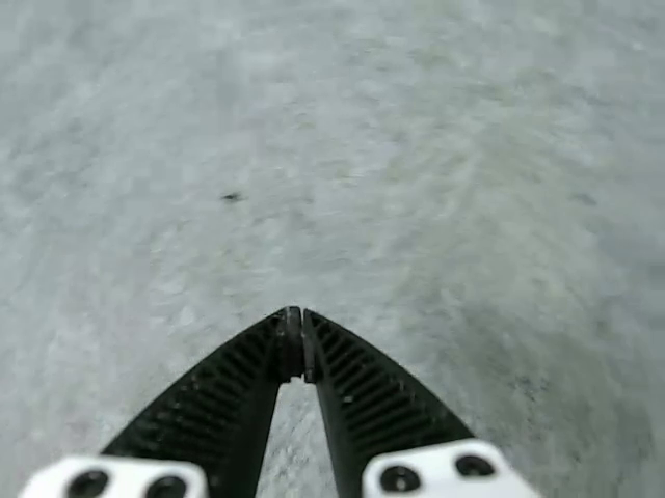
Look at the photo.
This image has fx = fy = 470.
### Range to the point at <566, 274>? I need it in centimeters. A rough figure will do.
Maybe 20 cm.

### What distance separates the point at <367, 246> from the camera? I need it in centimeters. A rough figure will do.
Roughly 21 cm.

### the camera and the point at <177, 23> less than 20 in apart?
Yes

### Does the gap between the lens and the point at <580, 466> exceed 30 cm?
No

